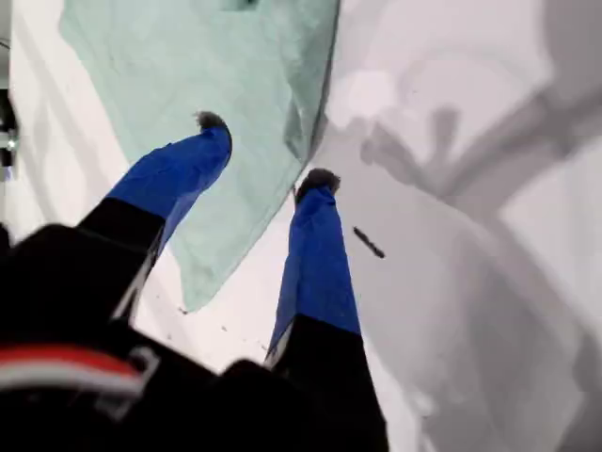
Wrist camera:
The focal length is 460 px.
The range from the camera to point (600, 282) is 13 cm.
Along the camera's viewing axis, point (224, 346) is 30 cm out.
Point (598, 437) has a depth from the camera of 13 cm.
Point (205, 347) is at a depth of 32 cm.
In this image, the depth of point (599, 427) is roughly 13 cm.
Going straight from point (598, 437) to point (600, 282) covers 5 cm.
The actual distance between point (205, 347) and point (599, 427) is close to 24 cm.
